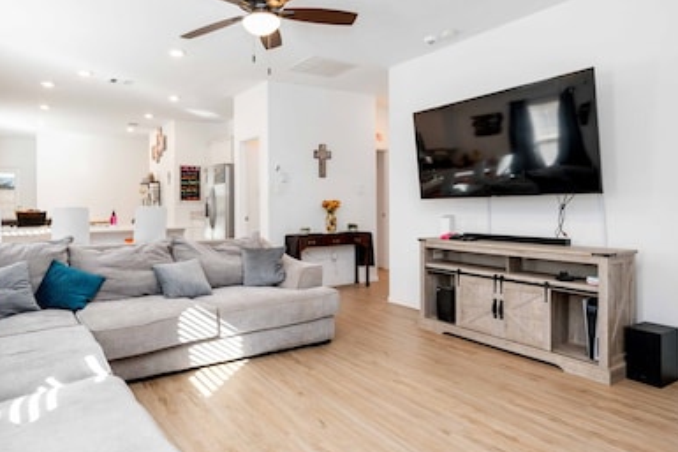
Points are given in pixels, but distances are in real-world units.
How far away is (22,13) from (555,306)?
477 centimetres

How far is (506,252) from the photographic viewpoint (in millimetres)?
3695

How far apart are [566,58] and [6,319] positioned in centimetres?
446

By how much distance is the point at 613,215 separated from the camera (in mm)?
3610

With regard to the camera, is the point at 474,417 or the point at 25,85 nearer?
the point at 474,417

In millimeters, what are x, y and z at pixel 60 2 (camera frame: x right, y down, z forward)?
(-2192, -1759, 3116)

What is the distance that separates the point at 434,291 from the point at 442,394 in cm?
154

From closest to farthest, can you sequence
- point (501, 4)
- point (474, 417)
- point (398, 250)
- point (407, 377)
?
point (474, 417) → point (407, 377) → point (501, 4) → point (398, 250)

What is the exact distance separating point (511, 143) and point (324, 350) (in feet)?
7.25

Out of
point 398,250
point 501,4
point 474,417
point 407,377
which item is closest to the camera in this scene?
point 474,417

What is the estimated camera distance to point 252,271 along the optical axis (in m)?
3.81

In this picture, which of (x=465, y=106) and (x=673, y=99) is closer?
(x=673, y=99)

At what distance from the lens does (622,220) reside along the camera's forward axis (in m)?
3.57

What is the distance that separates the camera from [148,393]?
2622 mm

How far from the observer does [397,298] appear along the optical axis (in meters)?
5.23

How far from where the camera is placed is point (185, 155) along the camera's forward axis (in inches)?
309

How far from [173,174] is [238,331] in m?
5.41

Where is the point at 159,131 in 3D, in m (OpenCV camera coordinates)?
(-3.77, -1.98, 8.68)

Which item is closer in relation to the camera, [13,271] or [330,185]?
[13,271]

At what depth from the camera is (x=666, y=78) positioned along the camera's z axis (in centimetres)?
331

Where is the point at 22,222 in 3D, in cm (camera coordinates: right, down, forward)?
(-454, -4, 570)

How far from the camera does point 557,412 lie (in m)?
2.74

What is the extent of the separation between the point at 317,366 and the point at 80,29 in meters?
3.54
